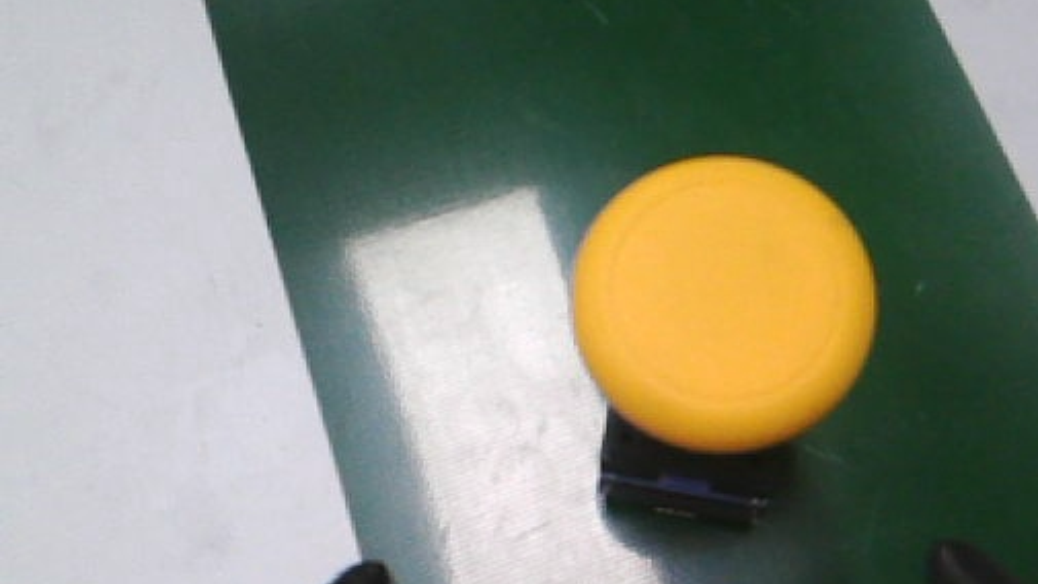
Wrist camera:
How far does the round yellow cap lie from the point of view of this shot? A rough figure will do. 12 cm
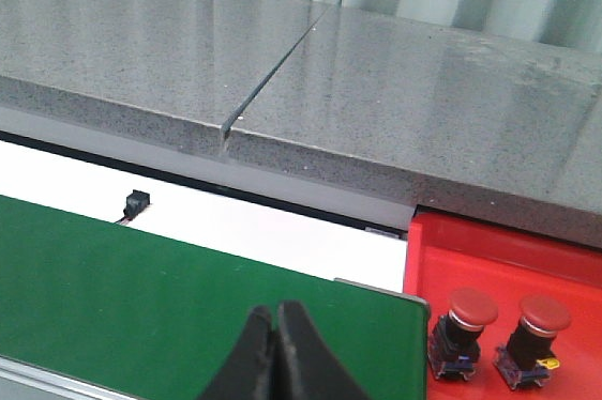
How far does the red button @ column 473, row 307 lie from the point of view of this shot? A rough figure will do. 41 cm
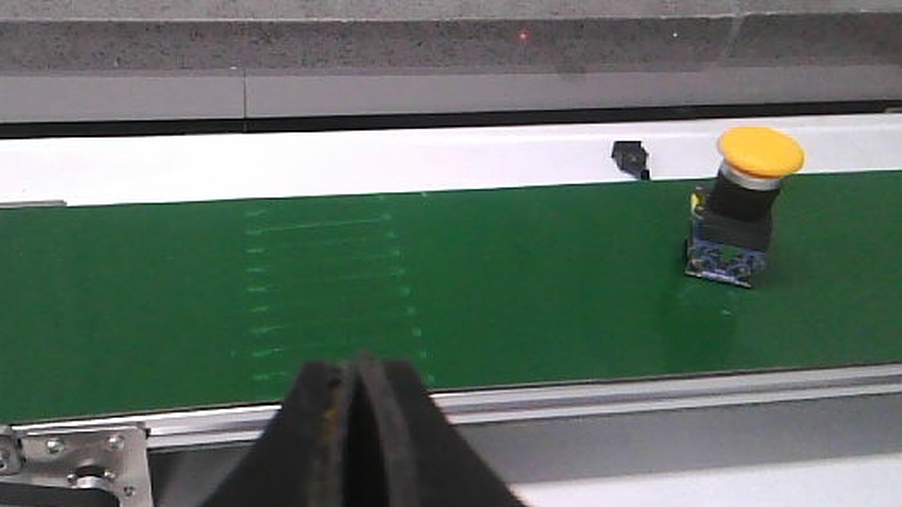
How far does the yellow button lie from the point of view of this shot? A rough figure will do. 40 cm
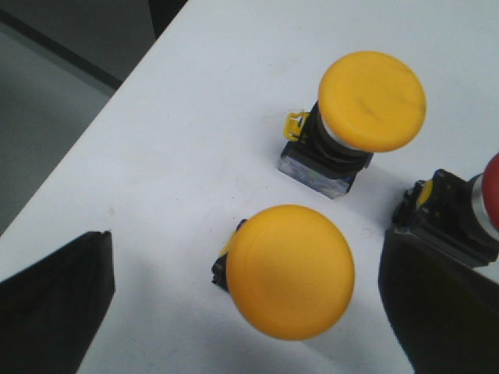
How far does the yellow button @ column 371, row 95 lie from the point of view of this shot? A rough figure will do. 13 cm
